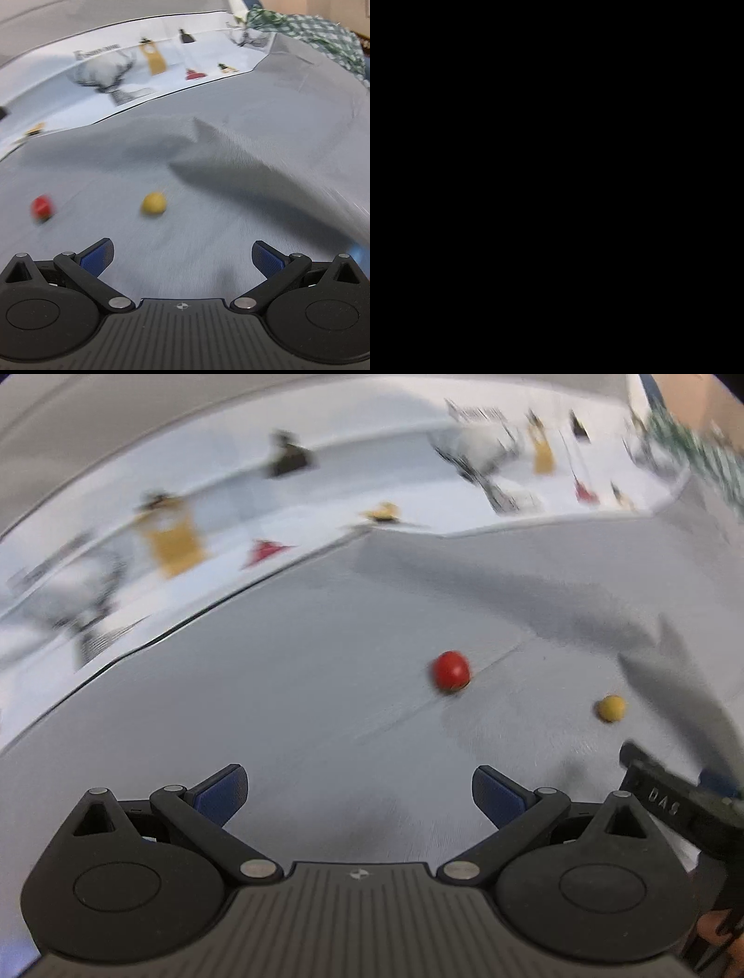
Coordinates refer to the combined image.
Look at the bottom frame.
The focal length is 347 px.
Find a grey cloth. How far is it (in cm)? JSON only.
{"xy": [302, 699], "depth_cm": 28.2}
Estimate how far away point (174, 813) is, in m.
0.08
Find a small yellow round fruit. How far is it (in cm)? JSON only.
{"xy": [610, 709], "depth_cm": 25.5}
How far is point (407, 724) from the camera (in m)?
0.27
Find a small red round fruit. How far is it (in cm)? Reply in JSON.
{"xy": [449, 672], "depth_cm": 27.8}
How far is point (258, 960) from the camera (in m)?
0.04
